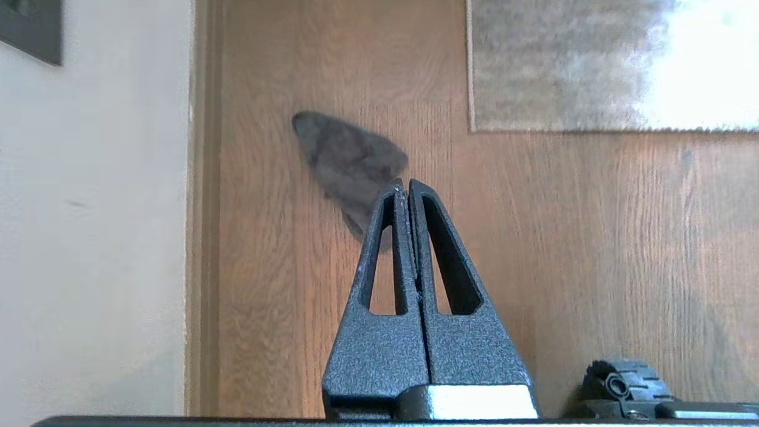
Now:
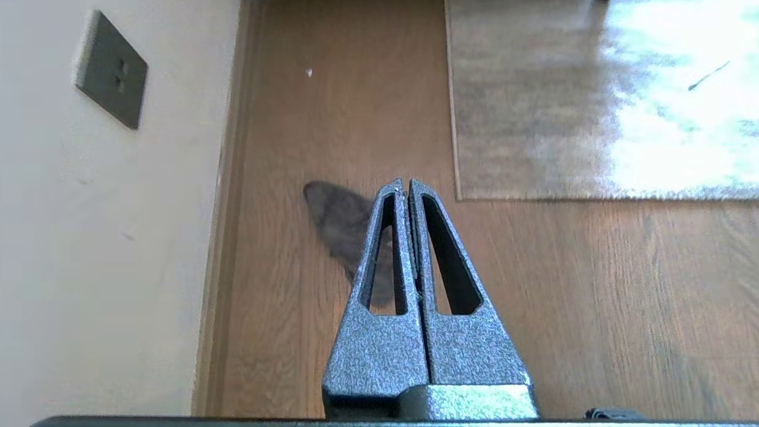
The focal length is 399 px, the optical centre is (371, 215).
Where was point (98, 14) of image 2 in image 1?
out of view
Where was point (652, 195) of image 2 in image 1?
[698, 127]
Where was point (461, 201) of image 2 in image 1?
[474, 133]
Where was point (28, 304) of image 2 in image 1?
out of view
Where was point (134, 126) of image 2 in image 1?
[55, 59]
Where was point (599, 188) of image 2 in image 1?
[636, 118]
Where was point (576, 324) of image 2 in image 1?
[592, 270]
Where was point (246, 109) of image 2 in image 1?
[218, 18]
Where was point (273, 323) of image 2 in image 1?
[266, 270]
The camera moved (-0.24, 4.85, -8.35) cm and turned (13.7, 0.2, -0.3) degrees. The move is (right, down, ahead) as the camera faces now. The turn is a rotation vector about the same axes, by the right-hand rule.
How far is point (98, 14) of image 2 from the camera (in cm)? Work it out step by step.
Match in image 1: out of view, so can't triangulate
Depth: about 36.7 cm
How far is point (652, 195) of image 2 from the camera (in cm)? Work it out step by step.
Match in image 1: (698, 127)
Lens distortion: small
Corrected for the turn = (698, 127) rotated by (-13.7, -0.2, 0.3) degrees = (688, 226)
Parallax in x = 688 - 652 = 36 px
Pixels from centre = 688 - 371 = 317 px
Depth = (focal length * move right - pixels from centre * move ahead) / parallax = (399 * (-0.24) - 317 * (-8.35)) / 36 = (-95.76 - (-2646.95)) / 36 = 2551.19 / 36 = 70.9 cm
